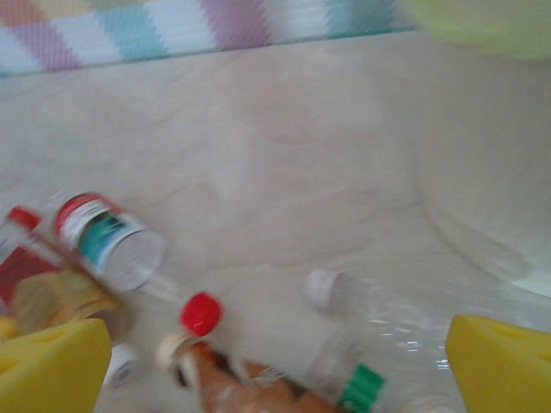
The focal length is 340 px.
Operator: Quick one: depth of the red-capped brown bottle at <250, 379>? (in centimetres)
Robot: 22.3 centimetres
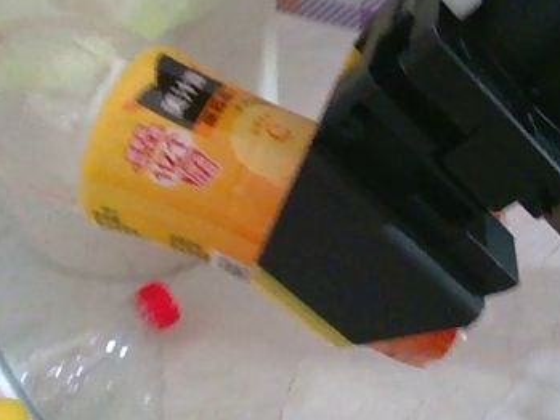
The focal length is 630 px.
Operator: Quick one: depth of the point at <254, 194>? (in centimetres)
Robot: 18.1 centimetres
